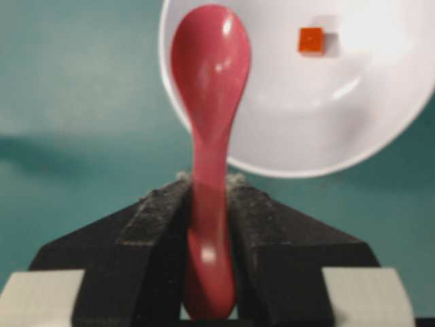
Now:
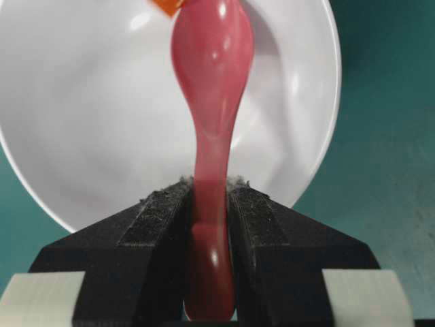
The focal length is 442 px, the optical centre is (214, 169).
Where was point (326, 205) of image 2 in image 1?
[399, 175]
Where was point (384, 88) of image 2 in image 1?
out of view
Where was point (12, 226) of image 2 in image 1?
[121, 148]
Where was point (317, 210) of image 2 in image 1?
[389, 178]
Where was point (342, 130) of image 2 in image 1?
[426, 112]
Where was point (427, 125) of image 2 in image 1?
out of view
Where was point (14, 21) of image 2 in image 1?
out of view
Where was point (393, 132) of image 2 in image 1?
out of view
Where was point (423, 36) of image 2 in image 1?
out of view
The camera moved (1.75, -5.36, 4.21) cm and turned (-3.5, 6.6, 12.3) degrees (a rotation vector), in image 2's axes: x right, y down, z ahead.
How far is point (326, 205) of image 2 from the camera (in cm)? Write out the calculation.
In image 1: (399, 175)
Lens distortion: small
Without the rotation = (399, 175) rotated by (3.5, -6.6, -12.3) degrees = (337, 116)
Shift in y = 116 − 205 = -89 px
Pixels from centre = 116 − 169 = -53 px
Depth = (focal length × move down − pixels from centre × move ahead) / shift = (442 × (-5.36) − (-53) × 4.21) / (-89) = (-2369.12 − (-223.13)) / (-89) = -2145.99 / (-89) = 24.1 cm
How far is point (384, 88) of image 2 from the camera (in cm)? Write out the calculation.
In image 1: out of view, so can't triangulate
Depth ≈ 22.3 cm
